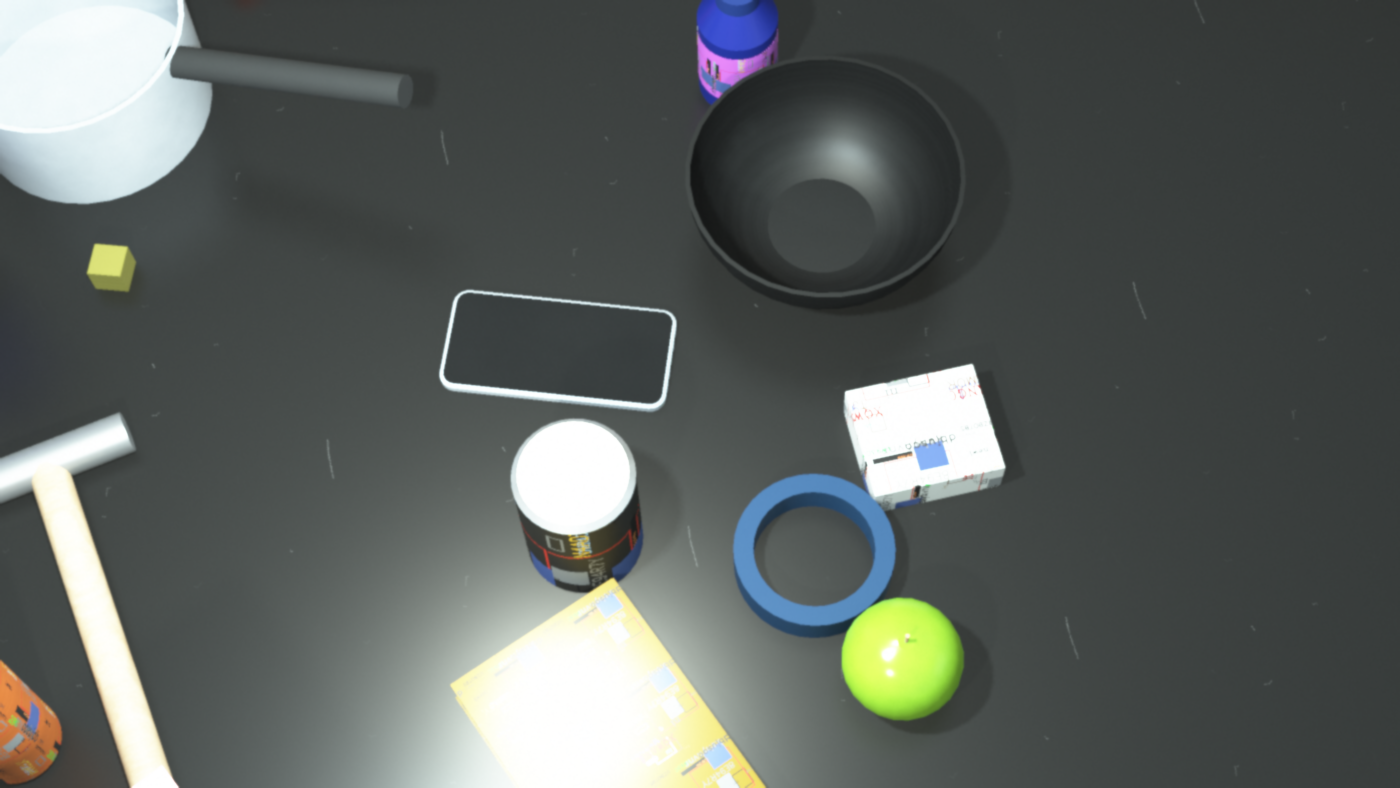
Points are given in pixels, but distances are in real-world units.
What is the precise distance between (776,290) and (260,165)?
0.387 m

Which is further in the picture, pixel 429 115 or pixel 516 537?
pixel 429 115

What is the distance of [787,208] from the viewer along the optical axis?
1.444 metres

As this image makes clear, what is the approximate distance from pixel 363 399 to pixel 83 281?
21.6 centimetres

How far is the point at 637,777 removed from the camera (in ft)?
4.117

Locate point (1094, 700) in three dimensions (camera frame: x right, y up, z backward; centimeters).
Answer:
(24.2, -18.8, -129.7)

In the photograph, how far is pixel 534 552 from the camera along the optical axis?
4.261 ft

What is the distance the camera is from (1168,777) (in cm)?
127.6

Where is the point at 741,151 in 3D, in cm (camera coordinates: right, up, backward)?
(2.8, 16.5, -143.8)

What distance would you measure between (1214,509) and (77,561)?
71.7 centimetres

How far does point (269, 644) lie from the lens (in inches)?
52.07

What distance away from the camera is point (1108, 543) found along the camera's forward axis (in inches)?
52.78

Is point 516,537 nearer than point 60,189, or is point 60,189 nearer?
point 516,537

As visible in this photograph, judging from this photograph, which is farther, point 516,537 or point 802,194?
point 802,194

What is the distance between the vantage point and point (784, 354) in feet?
4.597

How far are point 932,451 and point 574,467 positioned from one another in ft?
0.778

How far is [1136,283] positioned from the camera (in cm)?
141.9
